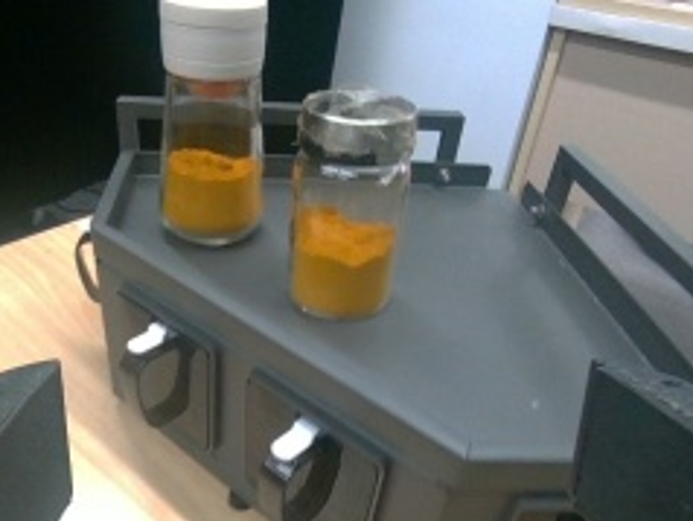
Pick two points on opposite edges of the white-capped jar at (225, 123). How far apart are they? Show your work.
Actual size ≈ 5.6 cm
Endpoints: (164, 123), (260, 123)
Size in pixels = 260 - 164 = 96 px
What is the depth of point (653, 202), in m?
1.55
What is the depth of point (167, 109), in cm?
36.3
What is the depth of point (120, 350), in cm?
40.2
